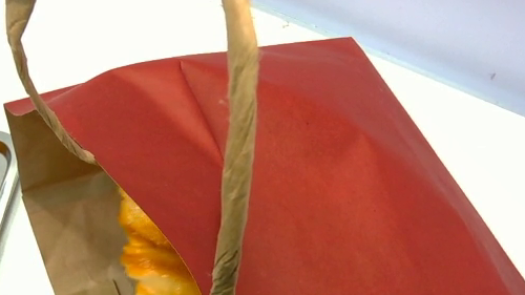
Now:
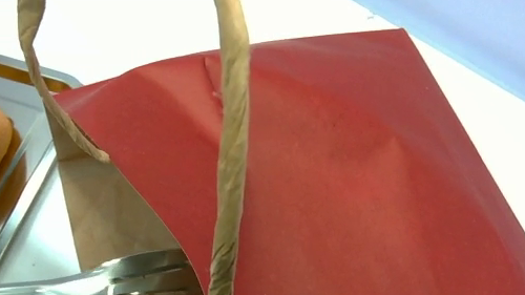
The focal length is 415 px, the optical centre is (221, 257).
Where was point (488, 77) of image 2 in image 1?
[403, 63]
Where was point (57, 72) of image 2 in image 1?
out of view
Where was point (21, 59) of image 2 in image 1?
out of view
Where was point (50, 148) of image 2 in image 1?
out of view
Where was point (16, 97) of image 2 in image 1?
out of view
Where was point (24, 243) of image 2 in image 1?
out of view
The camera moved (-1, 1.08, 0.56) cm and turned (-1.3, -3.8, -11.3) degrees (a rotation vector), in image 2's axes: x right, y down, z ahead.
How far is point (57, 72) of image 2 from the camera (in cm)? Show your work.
Same point in image 1: out of view, so can't triangulate
Depth by eye: about 42.2 cm
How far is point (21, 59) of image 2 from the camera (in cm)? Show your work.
Same point in image 1: out of view, so can't triangulate
Depth by eye: about 43.9 cm
